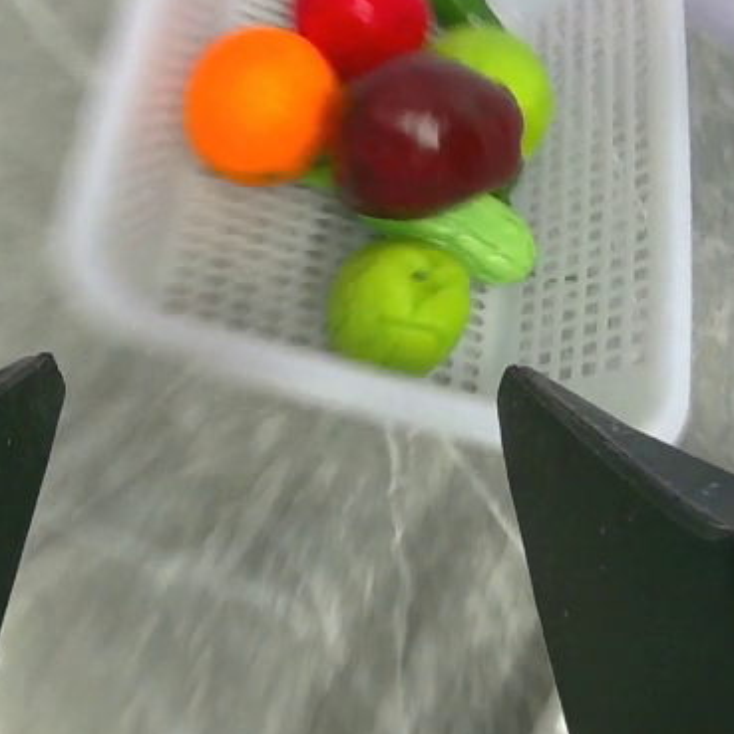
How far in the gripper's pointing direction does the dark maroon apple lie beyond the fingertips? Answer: 6.6 inches.
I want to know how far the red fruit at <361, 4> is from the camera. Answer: 15.1 inches.
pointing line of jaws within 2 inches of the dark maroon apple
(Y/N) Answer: N.
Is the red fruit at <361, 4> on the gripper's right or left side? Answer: Right.
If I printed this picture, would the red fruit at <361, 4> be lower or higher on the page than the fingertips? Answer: Higher.
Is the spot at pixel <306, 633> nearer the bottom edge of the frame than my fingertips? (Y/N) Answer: Y.
